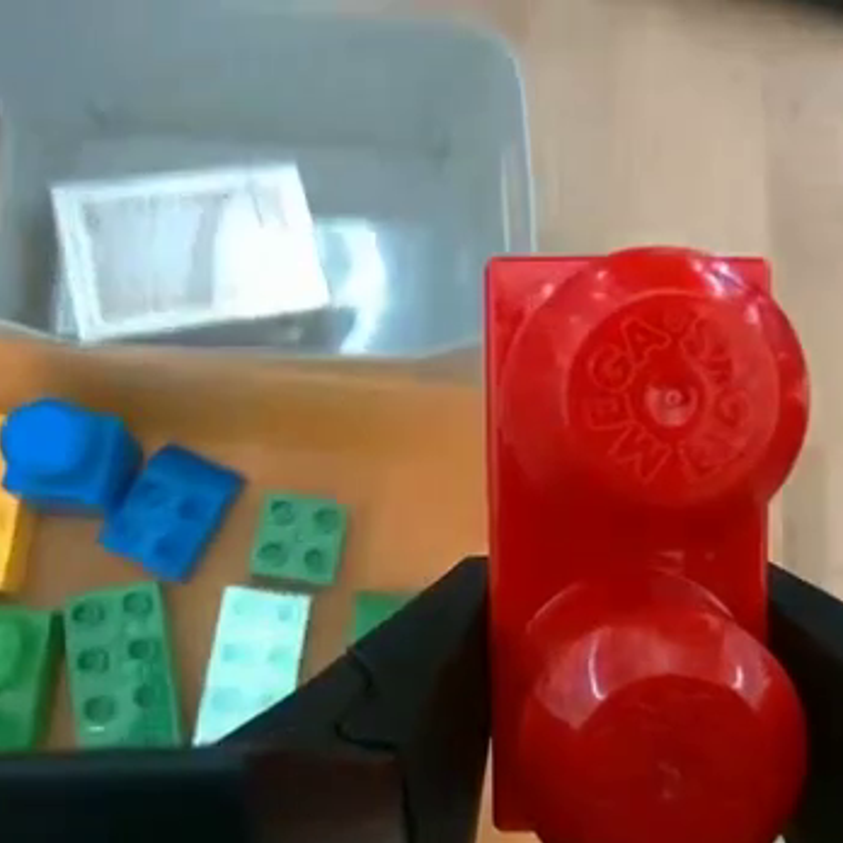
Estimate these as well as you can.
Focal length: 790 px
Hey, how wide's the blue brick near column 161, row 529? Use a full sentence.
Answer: The physical width of the blue brick near column 161, row 529 comes out to 3.4 cm.
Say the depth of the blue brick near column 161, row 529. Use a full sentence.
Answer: In this image, the depth of the blue brick near column 161, row 529 is roughly 28.5 cm.
